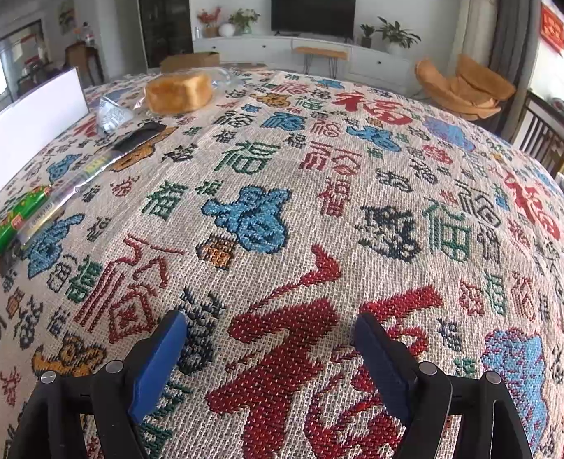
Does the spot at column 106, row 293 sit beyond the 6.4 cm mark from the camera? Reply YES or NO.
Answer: YES
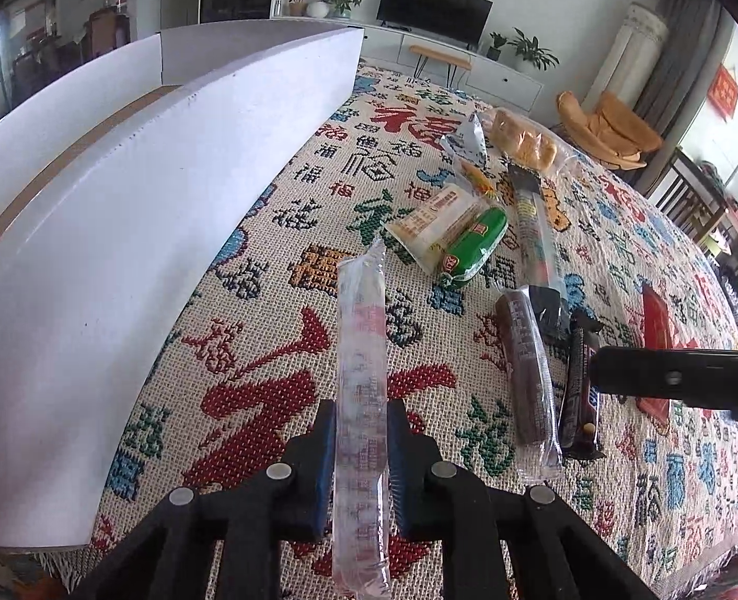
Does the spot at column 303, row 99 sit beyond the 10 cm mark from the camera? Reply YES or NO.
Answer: YES
